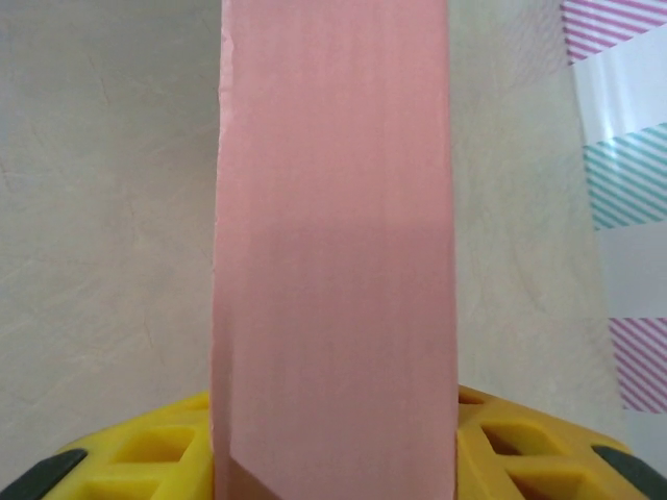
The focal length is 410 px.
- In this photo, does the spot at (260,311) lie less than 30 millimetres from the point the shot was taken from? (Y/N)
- N
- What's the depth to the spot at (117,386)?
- 132 millimetres
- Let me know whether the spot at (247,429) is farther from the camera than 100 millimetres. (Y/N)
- N
